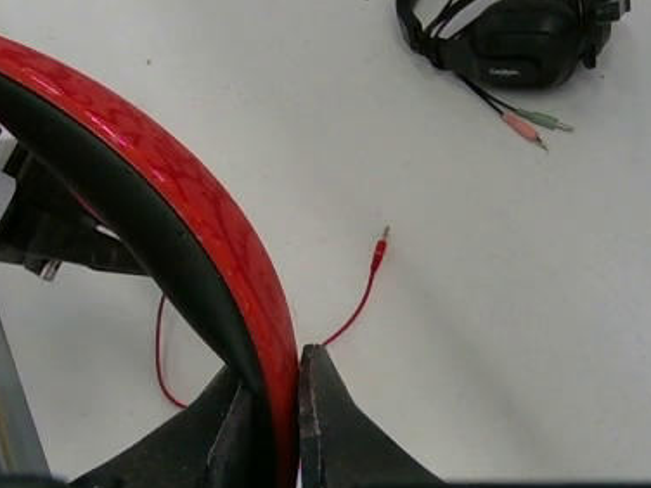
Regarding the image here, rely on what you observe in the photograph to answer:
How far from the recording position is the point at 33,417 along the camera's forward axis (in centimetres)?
49.3

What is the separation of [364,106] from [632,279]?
26.0 cm

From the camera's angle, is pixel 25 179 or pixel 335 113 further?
pixel 335 113

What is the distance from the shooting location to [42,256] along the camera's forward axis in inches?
13.06

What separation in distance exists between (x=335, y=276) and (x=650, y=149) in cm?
26.7

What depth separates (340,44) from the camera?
635 millimetres

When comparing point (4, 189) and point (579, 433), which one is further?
point (579, 433)

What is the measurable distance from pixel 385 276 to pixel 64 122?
0.417 metres

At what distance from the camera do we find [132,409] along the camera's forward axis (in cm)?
48.7

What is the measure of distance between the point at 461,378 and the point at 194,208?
0.391 meters

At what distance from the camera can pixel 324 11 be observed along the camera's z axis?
659 millimetres

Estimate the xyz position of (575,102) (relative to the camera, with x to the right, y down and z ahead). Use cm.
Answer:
(20.6, -11.6, 56.9)

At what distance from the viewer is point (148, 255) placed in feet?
0.362

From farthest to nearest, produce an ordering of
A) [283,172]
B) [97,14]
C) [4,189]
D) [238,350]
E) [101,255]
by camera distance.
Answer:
[97,14]
[283,172]
[101,255]
[4,189]
[238,350]

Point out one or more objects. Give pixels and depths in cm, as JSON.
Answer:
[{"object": "black headset", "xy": [508, 7], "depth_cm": 53.4}]

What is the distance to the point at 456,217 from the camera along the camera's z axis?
531 mm

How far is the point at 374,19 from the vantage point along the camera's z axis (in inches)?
25.40

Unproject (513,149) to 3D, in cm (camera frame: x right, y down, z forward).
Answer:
(15.1, -7.5, 55.4)
